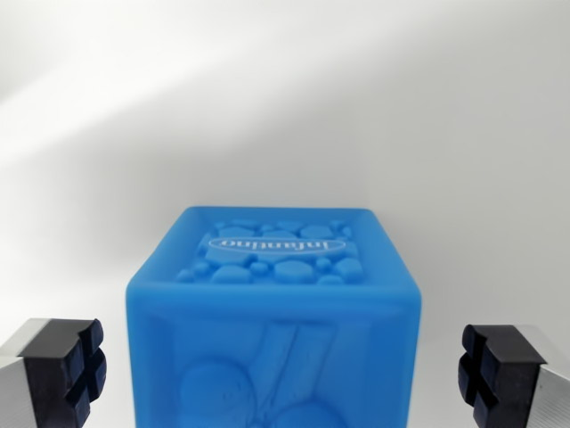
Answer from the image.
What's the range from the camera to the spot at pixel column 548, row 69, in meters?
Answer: Roughly 0.121 m.
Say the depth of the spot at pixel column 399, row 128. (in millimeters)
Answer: Maybe 126 mm.
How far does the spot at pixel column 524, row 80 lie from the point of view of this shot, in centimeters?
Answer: Close to 12.2 cm.
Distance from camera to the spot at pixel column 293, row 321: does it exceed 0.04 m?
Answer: yes
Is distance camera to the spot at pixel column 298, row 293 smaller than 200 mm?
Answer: yes
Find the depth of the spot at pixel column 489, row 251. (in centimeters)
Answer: Depth: 13.6 cm.
